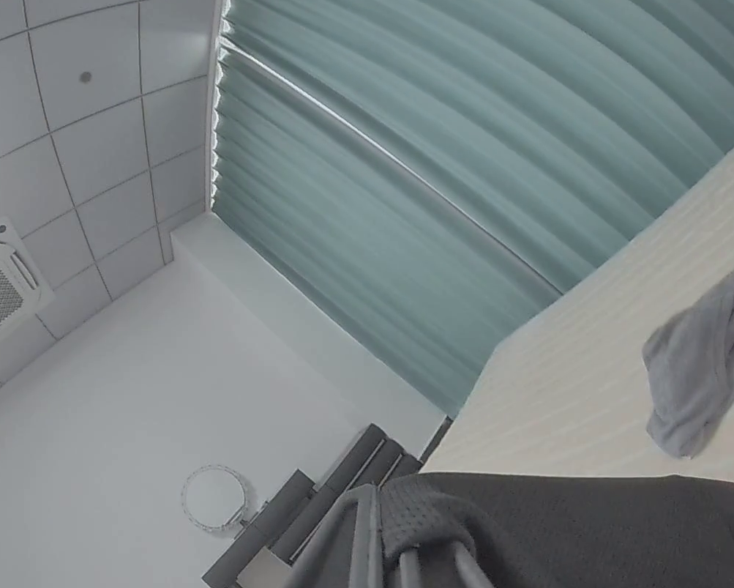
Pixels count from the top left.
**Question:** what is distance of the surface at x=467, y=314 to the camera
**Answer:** about 230.3 centimeters

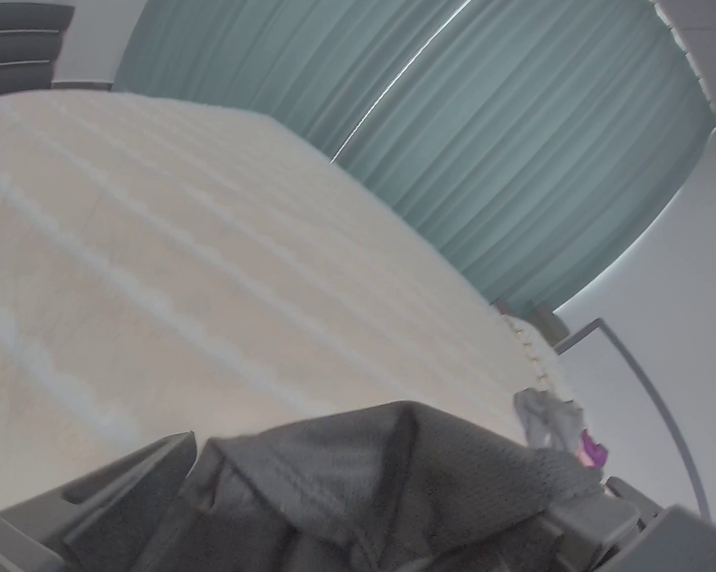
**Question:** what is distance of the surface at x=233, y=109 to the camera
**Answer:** about 73.2 centimeters

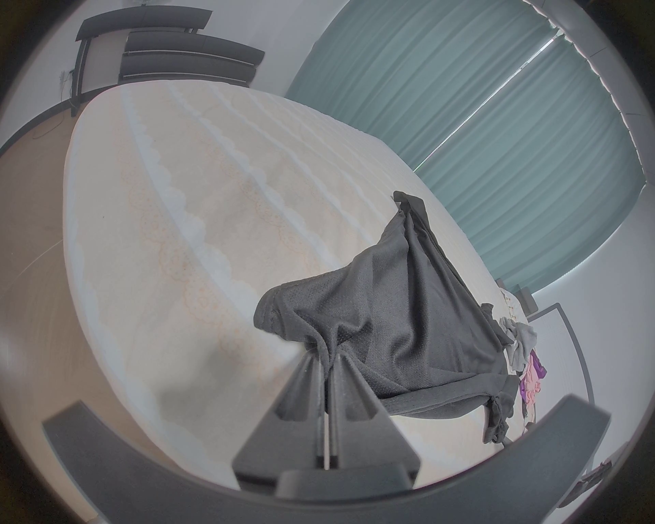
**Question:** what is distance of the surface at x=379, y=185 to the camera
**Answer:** about 33.5 centimeters

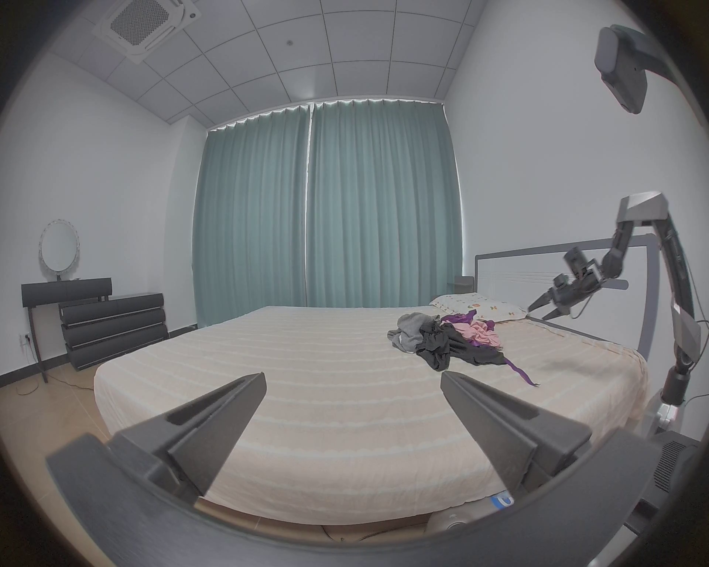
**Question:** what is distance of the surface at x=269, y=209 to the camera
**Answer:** about 198.2 centimeters

